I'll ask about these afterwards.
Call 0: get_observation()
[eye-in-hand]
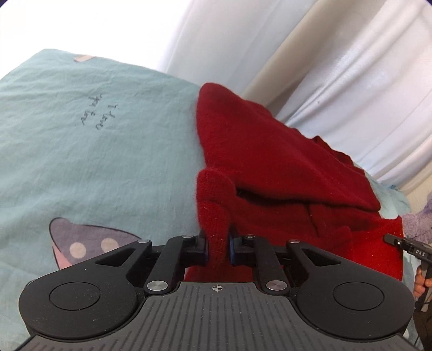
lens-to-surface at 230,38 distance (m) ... 0.34
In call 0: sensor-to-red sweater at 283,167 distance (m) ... 0.25
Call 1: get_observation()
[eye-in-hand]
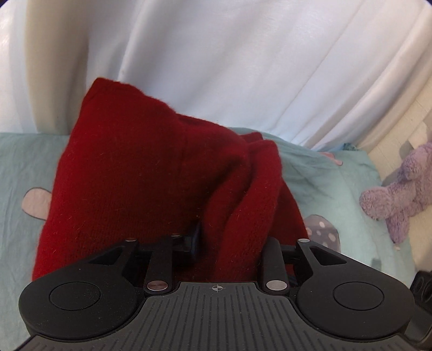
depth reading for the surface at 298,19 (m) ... 0.23
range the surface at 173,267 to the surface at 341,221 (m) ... 0.35
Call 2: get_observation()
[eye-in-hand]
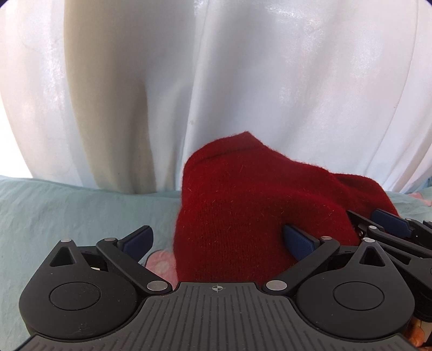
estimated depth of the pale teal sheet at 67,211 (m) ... 0.20
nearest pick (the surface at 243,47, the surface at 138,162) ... surface at 243,47
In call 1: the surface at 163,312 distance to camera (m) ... 0.05
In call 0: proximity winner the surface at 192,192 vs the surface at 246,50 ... surface at 192,192
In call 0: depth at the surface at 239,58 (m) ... 0.37
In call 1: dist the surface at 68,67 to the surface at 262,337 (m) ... 0.32
